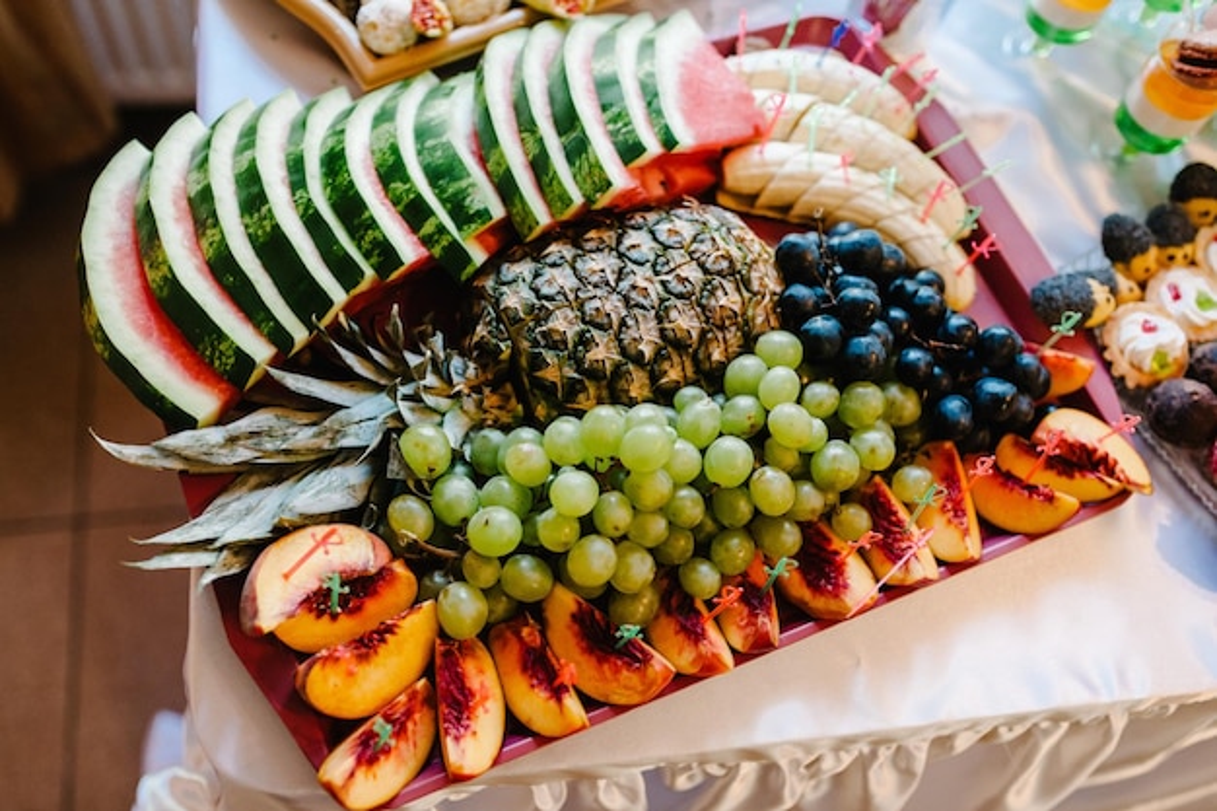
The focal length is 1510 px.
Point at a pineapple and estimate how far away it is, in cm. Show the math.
Position in the image: (496, 378)
Edges: (140, 541), (770, 249)
Apparent size = √((770 - 140)² + (541 - 249)²) = 694 px
Real size ≈ 31.7 cm
Distance = focal length · real size / apparent size = 1510 · 31.7 / 694 = 69.0 cm
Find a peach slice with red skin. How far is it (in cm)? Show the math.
Position in the image: (306, 570)
Edges: (240, 609), (372, 533)
Apparent size = √((372 - 240)² + (609 - 533)²) = 152 px
Real size ≈ 6.4 cm
Distance = focal length · real size / apparent size = 1510 · 6.4 / 152 = 63.6 cm
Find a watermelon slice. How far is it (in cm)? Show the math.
Position in the image: (139, 310)
Edges: (94, 183), (183, 426)
Apparent size = √((183 - 94)² + (426 - 183)²) = 259 px
Real size ≈ 11.6 cm
Distance = focal length · real size / apparent size = 1510 · 11.6 / 259 = 67.6 cm
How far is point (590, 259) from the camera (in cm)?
70.1
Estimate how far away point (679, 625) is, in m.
0.665
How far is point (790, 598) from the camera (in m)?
0.692
